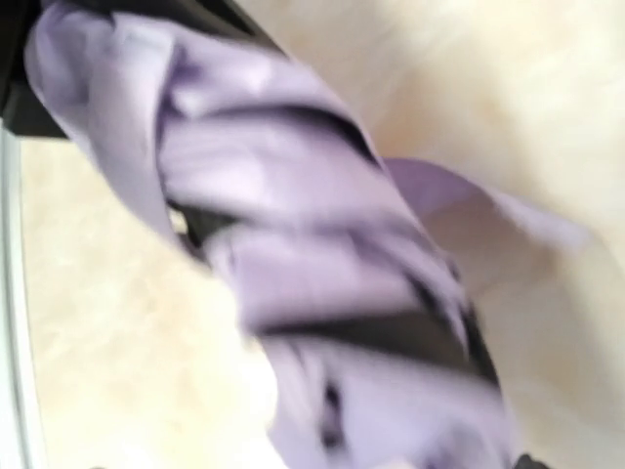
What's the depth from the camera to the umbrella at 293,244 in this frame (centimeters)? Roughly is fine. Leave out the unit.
10
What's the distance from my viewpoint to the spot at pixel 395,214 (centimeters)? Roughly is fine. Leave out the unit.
11
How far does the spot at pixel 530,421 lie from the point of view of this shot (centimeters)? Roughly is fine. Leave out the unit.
16
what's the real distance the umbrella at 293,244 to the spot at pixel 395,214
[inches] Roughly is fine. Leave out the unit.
1
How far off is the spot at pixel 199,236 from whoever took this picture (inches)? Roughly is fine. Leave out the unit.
5
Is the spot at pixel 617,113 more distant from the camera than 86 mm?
yes
